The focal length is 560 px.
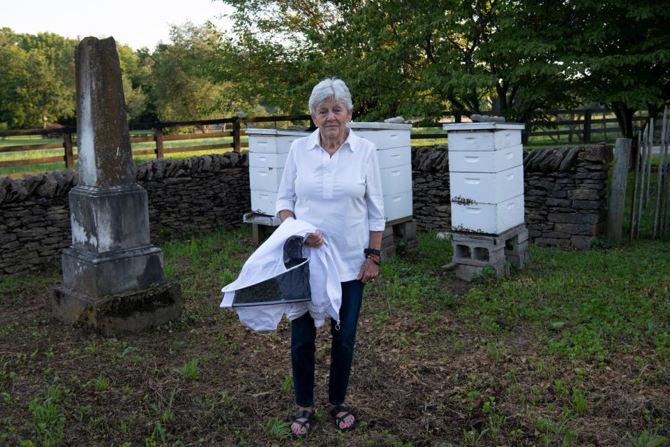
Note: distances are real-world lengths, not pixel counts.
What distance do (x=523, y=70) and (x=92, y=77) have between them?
294 inches

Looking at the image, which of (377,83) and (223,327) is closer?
(223,327)

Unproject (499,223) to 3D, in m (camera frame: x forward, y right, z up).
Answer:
(6.72, 1.96, 0.00)

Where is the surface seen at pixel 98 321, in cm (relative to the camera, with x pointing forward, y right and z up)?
(514, -216, -89)

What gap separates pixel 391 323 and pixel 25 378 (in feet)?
10.2

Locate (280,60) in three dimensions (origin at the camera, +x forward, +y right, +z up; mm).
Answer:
(16656, -1618, 4814)

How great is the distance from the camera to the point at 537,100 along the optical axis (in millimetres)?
11531

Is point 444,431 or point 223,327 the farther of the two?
point 223,327

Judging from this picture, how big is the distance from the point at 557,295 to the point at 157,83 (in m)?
30.7

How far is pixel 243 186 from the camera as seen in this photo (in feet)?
34.1

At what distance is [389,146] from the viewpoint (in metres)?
7.55

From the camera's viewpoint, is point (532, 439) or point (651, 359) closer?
point (532, 439)

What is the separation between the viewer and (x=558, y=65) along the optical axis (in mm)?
9977

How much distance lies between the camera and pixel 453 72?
10.5 m

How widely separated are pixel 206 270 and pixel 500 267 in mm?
3742

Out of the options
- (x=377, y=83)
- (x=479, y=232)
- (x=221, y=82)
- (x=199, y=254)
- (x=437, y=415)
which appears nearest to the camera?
(x=437, y=415)

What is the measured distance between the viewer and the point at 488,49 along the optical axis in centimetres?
1090

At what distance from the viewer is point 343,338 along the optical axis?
334 centimetres

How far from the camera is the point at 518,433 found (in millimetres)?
3496

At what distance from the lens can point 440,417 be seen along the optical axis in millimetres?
3787

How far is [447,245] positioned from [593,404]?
16.2 ft

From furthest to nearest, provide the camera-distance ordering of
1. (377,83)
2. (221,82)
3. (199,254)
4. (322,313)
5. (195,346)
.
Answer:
(221,82) → (377,83) → (199,254) → (195,346) → (322,313)

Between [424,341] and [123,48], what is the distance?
3109 inches
